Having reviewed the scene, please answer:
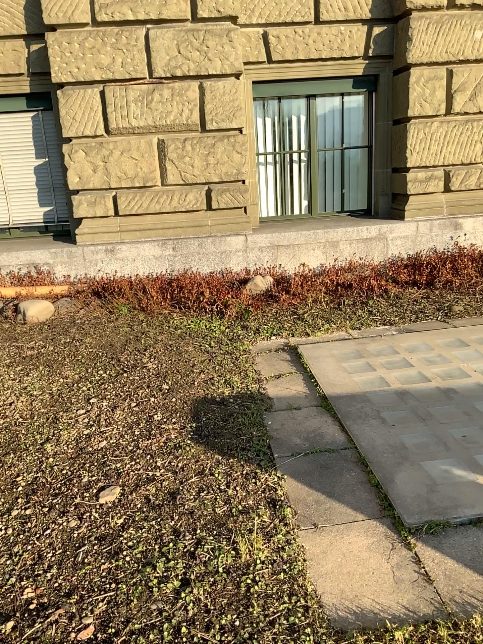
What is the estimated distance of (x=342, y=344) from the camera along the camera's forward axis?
3.94 m

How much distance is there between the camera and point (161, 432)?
2.81 metres

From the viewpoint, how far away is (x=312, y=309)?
4836mm

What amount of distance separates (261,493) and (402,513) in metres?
0.58

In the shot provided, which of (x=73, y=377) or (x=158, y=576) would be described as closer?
(x=158, y=576)

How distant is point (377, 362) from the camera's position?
3527 millimetres

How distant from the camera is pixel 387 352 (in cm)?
369

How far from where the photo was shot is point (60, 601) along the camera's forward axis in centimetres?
174

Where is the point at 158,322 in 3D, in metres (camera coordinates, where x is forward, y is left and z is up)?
(4.68, 0.72, -0.06)

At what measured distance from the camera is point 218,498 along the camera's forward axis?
88.3 inches

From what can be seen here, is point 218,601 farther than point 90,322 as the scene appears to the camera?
No

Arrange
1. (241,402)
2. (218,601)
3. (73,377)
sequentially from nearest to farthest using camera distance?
(218,601)
(241,402)
(73,377)

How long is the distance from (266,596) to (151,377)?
1.98 meters

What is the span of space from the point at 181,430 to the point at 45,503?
2.61 feet

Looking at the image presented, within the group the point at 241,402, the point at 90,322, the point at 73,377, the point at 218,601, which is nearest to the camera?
the point at 218,601

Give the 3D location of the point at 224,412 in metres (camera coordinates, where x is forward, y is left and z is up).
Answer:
(3.03, 0.09, -0.55)

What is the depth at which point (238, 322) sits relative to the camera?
4.61 metres

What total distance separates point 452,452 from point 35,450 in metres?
2.02

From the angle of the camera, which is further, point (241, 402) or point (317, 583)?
point (241, 402)

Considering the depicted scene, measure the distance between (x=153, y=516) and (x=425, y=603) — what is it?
1040 mm

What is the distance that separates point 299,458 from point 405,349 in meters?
1.52

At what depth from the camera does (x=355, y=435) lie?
267cm

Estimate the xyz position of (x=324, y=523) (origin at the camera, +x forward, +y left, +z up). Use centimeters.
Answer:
(209, -33, -81)
